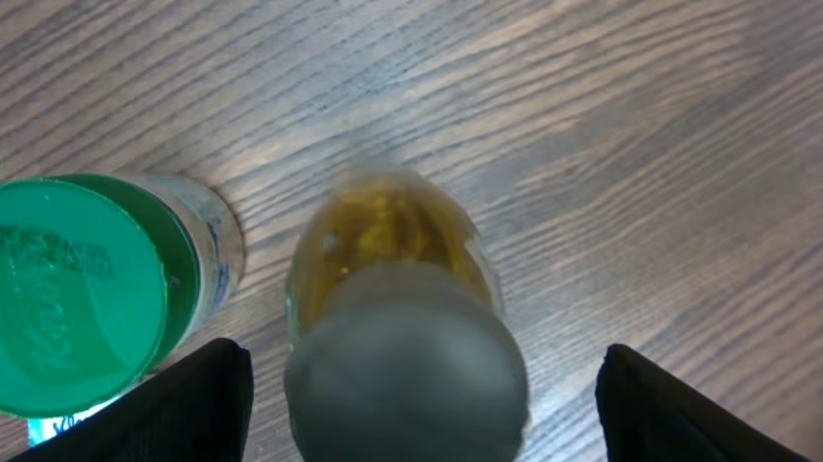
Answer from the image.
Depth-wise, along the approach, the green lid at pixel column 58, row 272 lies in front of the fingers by 3cm.
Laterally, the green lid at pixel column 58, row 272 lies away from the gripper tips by 10cm to the left.
